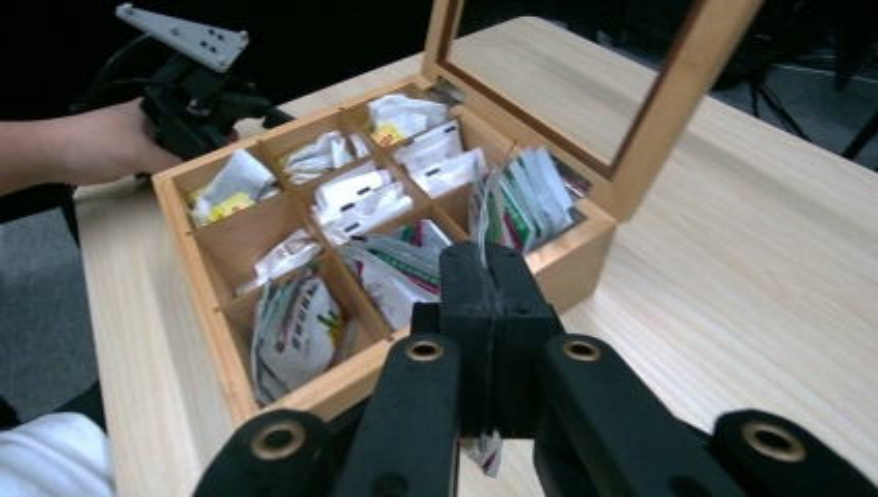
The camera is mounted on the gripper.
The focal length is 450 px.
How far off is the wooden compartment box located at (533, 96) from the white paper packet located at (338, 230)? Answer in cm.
31.0
